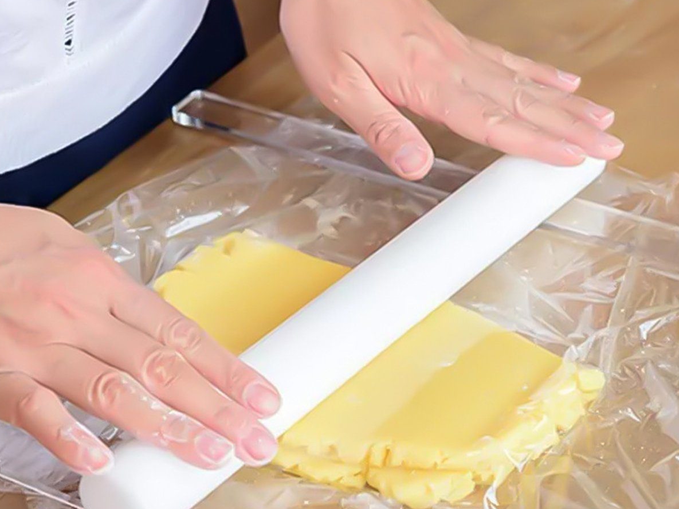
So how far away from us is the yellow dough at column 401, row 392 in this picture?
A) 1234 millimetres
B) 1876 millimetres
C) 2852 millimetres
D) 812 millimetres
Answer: D
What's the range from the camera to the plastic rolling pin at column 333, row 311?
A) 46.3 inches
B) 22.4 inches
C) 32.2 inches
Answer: C
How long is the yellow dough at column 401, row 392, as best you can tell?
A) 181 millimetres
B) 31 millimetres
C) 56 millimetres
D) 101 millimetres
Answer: A
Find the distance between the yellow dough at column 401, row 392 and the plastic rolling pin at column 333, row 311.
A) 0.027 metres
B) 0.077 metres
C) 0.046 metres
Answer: C
